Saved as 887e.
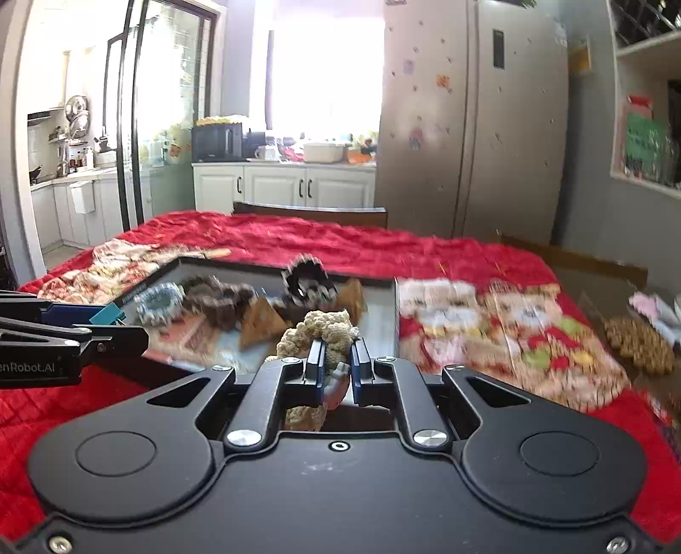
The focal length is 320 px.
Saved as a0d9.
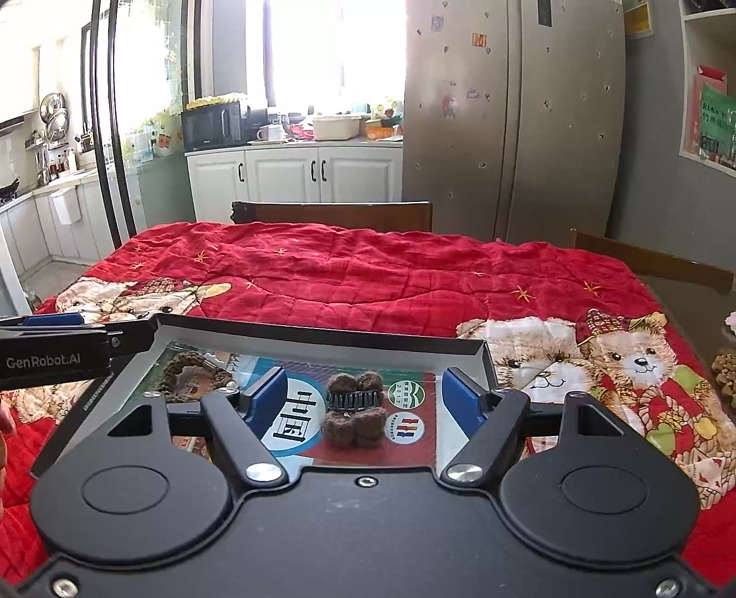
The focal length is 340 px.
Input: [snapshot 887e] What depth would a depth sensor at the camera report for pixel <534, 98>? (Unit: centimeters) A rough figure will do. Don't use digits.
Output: One hundred ten centimetres
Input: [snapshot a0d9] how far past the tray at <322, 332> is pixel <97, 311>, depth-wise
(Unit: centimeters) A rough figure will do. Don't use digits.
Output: Eight centimetres
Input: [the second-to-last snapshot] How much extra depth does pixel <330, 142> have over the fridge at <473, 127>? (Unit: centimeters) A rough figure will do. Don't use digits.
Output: Sixty-five centimetres
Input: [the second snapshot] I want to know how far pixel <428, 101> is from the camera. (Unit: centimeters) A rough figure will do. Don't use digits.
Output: One hundred fourteen centimetres
